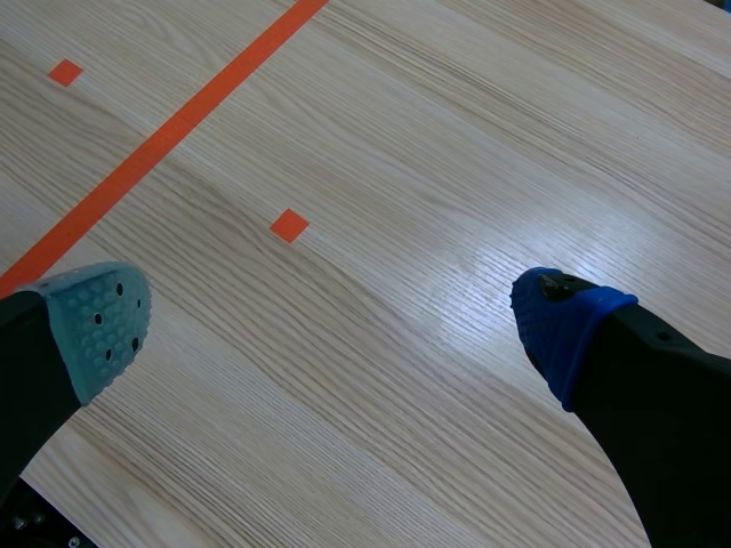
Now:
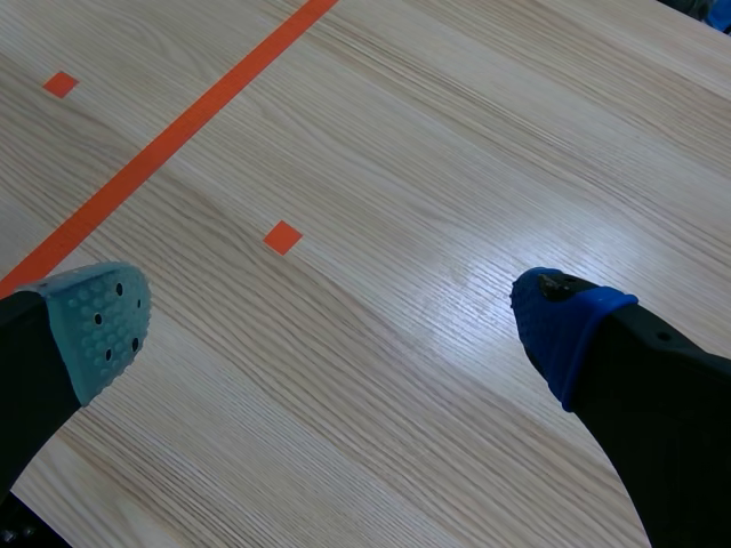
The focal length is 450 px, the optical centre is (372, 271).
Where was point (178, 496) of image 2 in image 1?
[187, 483]
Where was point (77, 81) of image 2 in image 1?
[81, 69]
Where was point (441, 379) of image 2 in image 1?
[449, 367]
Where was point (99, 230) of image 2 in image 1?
[106, 218]
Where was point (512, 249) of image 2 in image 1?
[520, 236]
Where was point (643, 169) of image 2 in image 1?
[653, 155]
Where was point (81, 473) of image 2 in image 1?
[90, 460]
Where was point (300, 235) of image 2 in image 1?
[307, 223]
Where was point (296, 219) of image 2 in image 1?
[302, 207]
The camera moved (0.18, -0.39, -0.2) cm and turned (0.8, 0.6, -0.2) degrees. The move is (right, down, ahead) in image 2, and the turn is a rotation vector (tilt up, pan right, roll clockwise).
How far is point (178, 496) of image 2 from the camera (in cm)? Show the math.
In image 1: (187, 483)
Lens distortion: small
Corrected for the turn = (187, 483) rotated by (-0.8, -0.6, 0.2) degrees = (179, 491)
Disparity in y = 491 - 496 = -5 px, too small to triangulate
Depth ≈ 24.8 cm
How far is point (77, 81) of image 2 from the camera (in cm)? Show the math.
In image 1: (81, 69)
Lens distortion: small
Corrected for the turn = (81, 69) rotated by (-0.8, -0.6, 0.2) degrees = (77, 74)
Disparity in y = 74 - 81 = -7 px, too small to triangulate
Depth ≈ 34.1 cm
